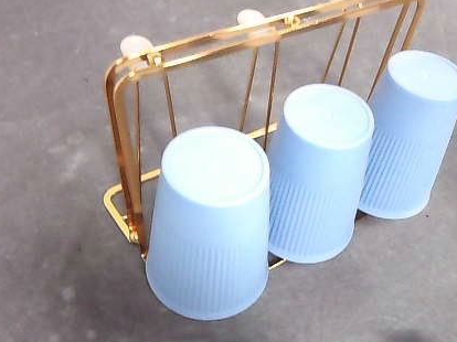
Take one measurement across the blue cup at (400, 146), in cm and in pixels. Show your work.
Physical size ≈ 12.6 cm
Edges: (377, 216), (431, 53)
Size in pixels = sqrt((431 - 377)^2 + (216 - 53)^2) = 172 px
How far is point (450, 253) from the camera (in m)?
0.455
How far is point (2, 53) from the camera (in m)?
0.479
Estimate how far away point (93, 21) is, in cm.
52.7
